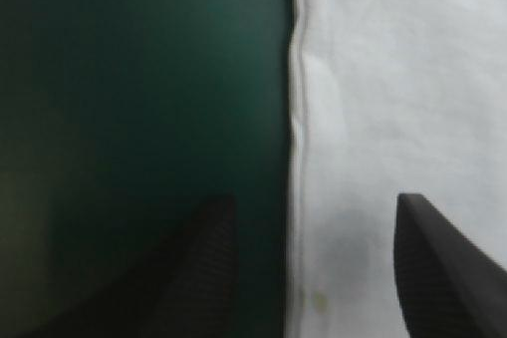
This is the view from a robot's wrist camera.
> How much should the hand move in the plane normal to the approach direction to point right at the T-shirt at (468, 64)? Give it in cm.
4.2 centimeters right; 3.2 centimeters up
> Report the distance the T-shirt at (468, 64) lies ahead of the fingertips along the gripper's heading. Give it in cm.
3.3 centimeters
